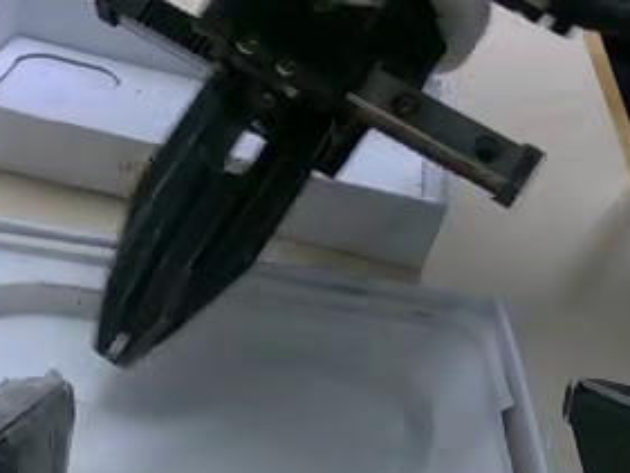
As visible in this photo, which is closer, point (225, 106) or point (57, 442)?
point (57, 442)

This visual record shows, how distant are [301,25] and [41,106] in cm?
16.3

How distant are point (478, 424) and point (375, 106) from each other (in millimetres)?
90

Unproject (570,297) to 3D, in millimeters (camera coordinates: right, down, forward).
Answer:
(85, 21, 307)

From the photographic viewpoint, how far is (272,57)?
205mm

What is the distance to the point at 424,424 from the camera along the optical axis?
0.765ft

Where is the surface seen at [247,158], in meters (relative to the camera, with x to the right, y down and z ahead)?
(-0.018, -0.021, 0.241)

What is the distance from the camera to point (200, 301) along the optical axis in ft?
0.708

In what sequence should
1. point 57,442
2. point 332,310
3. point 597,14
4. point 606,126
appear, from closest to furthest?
point 57,442, point 597,14, point 332,310, point 606,126

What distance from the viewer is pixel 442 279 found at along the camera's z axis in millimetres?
297

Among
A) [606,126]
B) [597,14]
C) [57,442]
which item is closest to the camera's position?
[57,442]

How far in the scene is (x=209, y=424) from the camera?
215 millimetres

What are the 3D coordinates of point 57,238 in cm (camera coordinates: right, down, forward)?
(-7.3, 0.1, 24.7)

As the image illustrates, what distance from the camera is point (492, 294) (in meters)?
0.295

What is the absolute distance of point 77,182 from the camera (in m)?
0.299

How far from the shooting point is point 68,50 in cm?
37.6

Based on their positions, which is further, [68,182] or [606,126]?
[606,126]

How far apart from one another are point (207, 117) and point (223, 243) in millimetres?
30

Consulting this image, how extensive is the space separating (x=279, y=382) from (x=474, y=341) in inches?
2.49

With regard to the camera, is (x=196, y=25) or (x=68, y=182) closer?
(x=196, y=25)

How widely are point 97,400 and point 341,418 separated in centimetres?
6.3

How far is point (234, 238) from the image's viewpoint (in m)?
0.215

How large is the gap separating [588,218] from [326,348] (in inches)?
6.12
